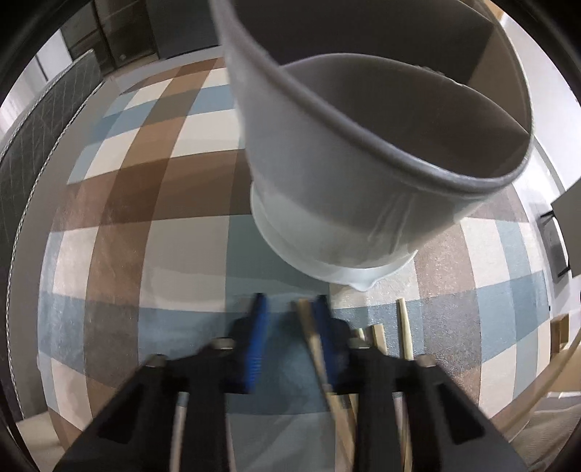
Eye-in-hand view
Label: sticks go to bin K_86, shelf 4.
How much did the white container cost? Can't tell from the photo.
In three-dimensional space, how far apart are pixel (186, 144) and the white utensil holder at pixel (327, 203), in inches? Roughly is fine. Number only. 7
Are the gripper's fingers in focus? No, they're blurry.
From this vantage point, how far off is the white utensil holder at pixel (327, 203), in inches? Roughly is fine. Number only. 2
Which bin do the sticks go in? The sticks go in bin K_86.
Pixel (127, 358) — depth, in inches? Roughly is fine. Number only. 4
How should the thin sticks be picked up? Grip them gently near the middle so they don't snap.
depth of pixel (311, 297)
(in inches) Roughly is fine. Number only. 5
